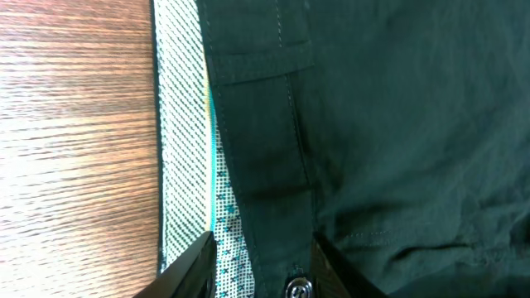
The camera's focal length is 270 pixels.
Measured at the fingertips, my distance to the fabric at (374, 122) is 4 in.
